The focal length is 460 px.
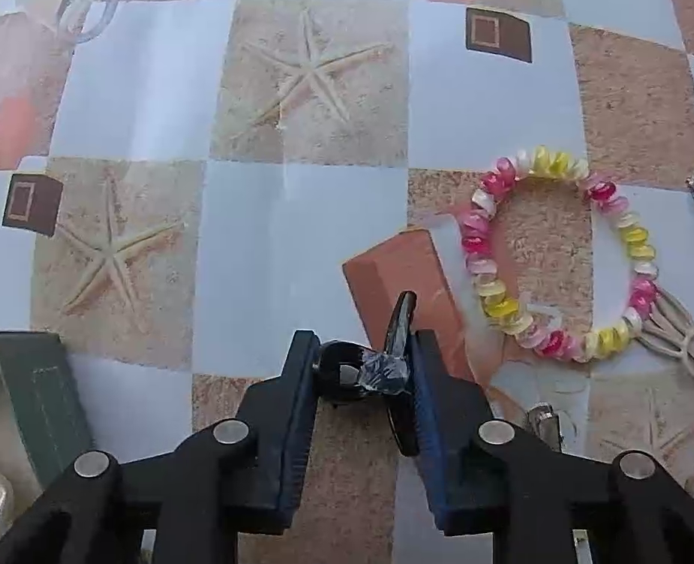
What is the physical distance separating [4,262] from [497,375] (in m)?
0.17

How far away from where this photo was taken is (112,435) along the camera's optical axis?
13.3 cm

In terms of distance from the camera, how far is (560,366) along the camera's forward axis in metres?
0.14

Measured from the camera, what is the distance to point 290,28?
0.14 metres

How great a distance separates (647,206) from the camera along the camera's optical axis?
141mm

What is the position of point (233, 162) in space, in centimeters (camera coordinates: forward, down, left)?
(13.9, -3.7, 3.6)

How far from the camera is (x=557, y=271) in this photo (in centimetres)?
13.9

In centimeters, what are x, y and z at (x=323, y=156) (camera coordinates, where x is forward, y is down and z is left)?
(14.0, -3.9, 0.7)

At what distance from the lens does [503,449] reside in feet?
0.24

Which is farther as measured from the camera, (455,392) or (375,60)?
(375,60)

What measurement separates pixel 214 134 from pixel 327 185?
4.1cm

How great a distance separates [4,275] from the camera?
13.3cm

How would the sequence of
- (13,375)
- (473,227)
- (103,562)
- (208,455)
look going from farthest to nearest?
(473,227) > (13,375) > (208,455) > (103,562)

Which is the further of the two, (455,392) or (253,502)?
(455,392)

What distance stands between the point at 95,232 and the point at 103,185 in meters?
0.02

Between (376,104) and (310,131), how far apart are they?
2.3 cm

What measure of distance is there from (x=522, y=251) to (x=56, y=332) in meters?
0.16

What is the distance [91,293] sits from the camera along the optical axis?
13.6cm

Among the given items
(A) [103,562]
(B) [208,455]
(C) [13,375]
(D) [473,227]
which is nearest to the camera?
(A) [103,562]

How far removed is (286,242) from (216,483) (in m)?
0.08

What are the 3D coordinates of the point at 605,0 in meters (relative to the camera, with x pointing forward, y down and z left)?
(0.145, -0.115, -0.109)

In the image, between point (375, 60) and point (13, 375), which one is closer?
point (13, 375)

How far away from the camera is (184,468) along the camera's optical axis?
0.07 meters
